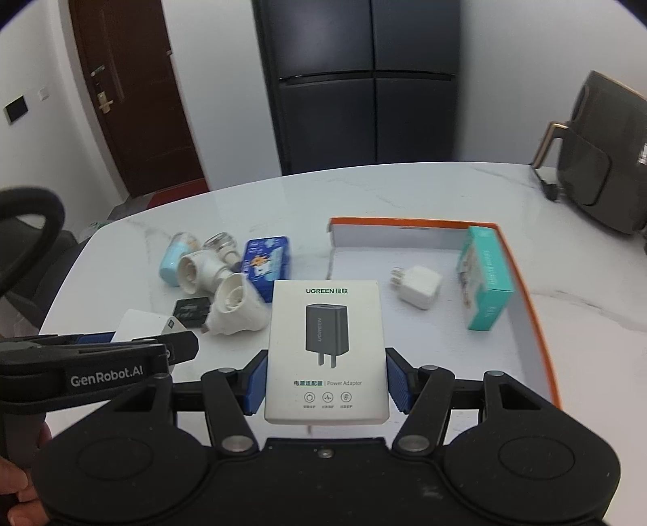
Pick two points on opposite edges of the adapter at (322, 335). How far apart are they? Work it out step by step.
Actual span ≈ 1.9 cm
Edge pixels: (305, 335), (348, 335)
Span in pixels = 348 − 305 = 43 px
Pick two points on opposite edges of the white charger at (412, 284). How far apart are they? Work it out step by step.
Actual span ≈ 4.4 cm
Edge pixels: (405, 301), (422, 266)
Span in pixels = √((422 − 405)² + (301 − 266)²) = 39 px
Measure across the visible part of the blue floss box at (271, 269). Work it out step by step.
Actual span ≈ 5.9 cm
Edge pixels: (241, 269), (289, 269)
Span in pixels = 289 − 241 = 48 px
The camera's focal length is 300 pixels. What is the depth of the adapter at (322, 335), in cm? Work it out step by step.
Depth = focal length × actual span ÷ span in pixels = 300 × 1.9 ÷ 43 = 13.3 cm
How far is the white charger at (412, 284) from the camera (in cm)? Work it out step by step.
Depth = focal length × actual span ÷ span in pixels = 300 × 4.4 ÷ 39 = 33.8 cm
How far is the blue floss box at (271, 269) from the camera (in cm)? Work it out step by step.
Depth = focal length × actual span ÷ span in pixels = 300 × 5.9 ÷ 48 = 36.9 cm
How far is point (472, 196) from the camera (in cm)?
47.8
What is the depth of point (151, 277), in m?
0.410
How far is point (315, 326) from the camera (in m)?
0.133
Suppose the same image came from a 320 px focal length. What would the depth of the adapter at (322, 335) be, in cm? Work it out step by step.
Depth = focal length × actual span ÷ span in pixels = 320 × 1.9 ÷ 43 = 14.1 cm
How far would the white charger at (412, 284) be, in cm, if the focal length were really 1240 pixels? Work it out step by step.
Depth = focal length × actual span ÷ span in pixels = 1240 × 4.4 ÷ 39 = 139.9 cm
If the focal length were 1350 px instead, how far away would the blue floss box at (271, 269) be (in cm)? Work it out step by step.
Depth = focal length × actual span ÷ span in pixels = 1350 × 5.9 ÷ 48 = 165.9 cm
